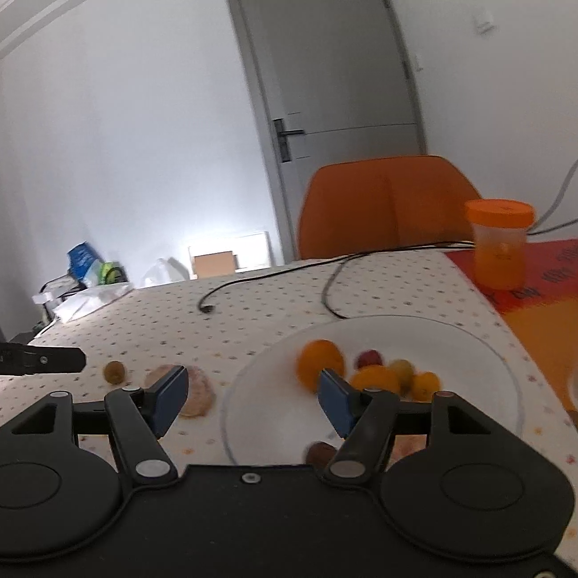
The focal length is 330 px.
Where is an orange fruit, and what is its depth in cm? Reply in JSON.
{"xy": [319, 356], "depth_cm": 25.2}
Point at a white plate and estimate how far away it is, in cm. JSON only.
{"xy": [272, 418], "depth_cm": 23.3}
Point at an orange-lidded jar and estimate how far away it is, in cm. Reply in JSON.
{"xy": [502, 223], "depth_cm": 30.7}
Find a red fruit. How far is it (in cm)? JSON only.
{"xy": [369, 358], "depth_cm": 25.4}
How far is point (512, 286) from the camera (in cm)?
33.5
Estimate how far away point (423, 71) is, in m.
1.182
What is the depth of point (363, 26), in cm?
124.7
